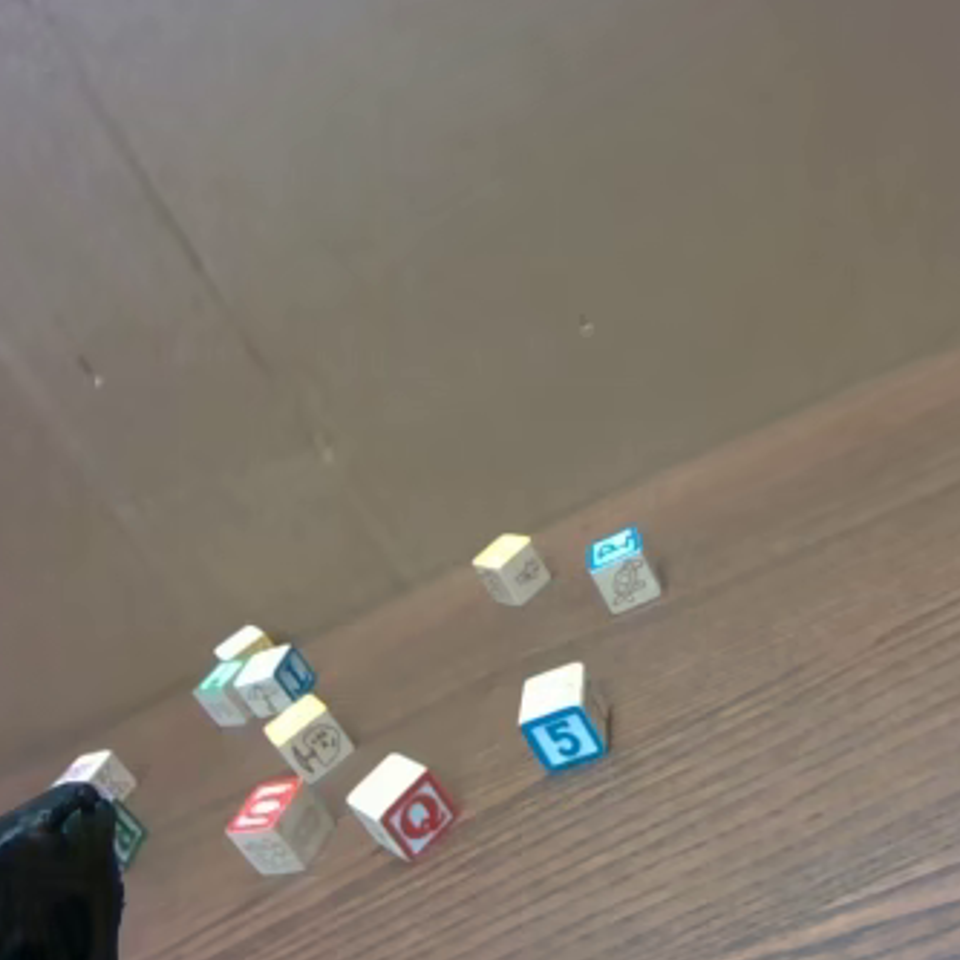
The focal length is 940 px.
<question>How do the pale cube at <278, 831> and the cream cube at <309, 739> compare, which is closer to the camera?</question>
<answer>It's the pale cube.</answer>
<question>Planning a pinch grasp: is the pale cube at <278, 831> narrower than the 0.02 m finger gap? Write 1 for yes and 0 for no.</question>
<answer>0</answer>
